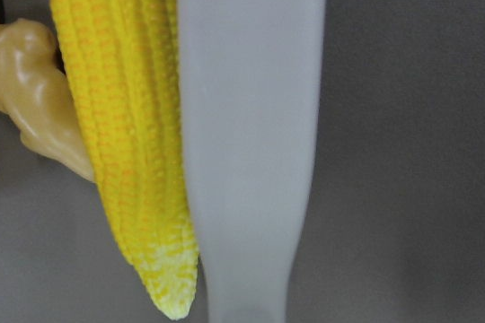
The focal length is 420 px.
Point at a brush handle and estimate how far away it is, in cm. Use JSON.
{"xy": [251, 21], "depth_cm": 8.7}
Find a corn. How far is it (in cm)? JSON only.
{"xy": [113, 11], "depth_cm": 13.9}
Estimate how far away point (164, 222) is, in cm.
15.6
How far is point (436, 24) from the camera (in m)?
0.145
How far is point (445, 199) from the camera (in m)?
0.158
